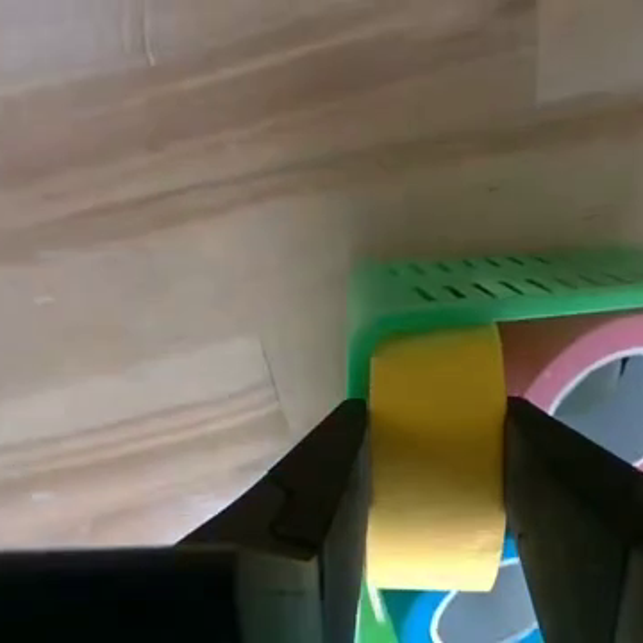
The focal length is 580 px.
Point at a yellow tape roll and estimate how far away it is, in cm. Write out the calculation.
Location: (436, 520)
Edges: (434, 587), (439, 332)
Size in pixels = √((439 - 434)² + (587 - 332)²) = 255 px
Real size ≈ 4.6 cm
Depth = focal length × real size / size in pixels = 580 × 4.6 / 255 = 10.5 cm
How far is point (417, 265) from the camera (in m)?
0.162
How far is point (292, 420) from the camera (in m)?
0.179
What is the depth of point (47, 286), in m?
0.138
